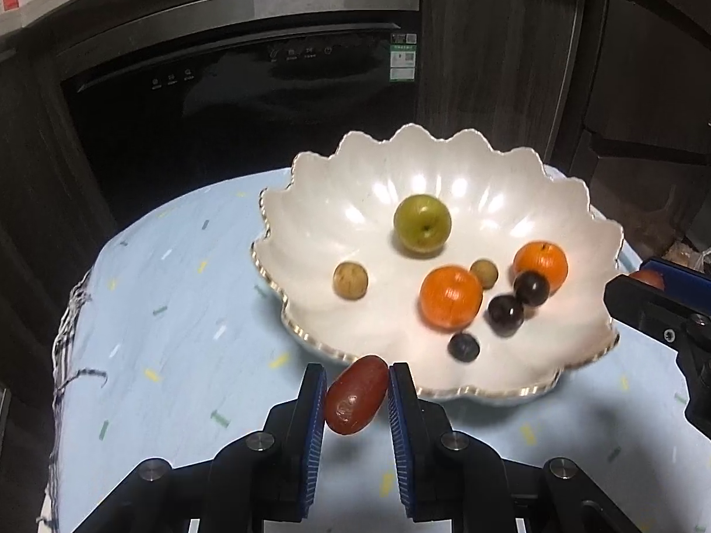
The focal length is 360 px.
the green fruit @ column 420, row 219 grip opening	4.8 centimeters.
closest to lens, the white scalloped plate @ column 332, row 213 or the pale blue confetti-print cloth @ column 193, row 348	The pale blue confetti-print cloth.
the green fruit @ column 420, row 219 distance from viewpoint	27.5 centimeters.
